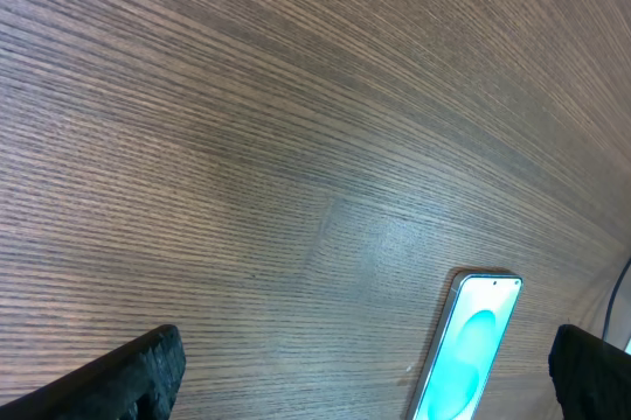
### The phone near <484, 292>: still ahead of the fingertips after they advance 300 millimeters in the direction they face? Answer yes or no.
No.

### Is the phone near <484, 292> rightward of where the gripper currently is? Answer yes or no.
Yes.

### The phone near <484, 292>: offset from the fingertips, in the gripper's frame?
Right by 77 millimeters, down by 88 millimeters, forward by 133 millimeters.

